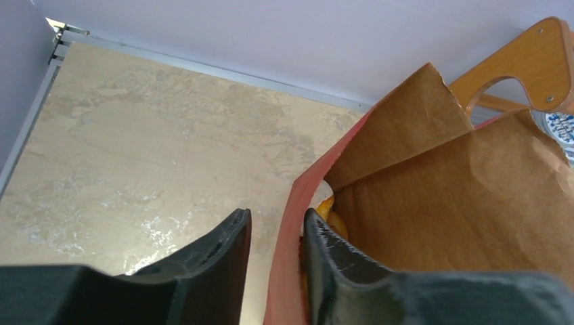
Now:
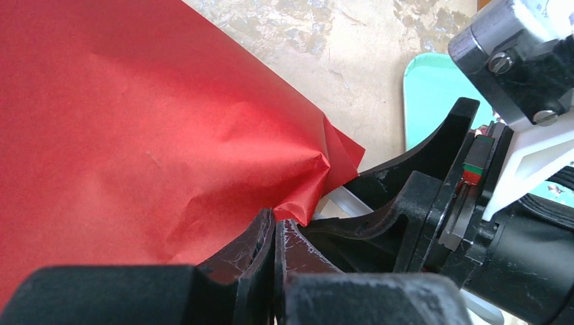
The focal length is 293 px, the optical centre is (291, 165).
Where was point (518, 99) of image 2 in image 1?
moved
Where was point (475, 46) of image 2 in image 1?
moved
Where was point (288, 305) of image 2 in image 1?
on the gripper
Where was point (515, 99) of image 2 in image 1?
moved
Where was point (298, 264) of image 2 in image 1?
on the gripper
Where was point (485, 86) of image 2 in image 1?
moved
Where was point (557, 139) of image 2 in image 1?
out of view
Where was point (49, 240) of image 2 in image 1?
out of view
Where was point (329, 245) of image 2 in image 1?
out of view
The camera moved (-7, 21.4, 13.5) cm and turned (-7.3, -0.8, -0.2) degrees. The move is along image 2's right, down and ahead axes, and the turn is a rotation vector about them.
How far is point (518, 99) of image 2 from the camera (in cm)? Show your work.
Match in image 1: it moved, so can't triangulate
Depth by eye ≈ 8.9 cm
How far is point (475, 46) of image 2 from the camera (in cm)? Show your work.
Match in image 1: it moved, so can't triangulate
Depth by eye ≈ 8.9 cm
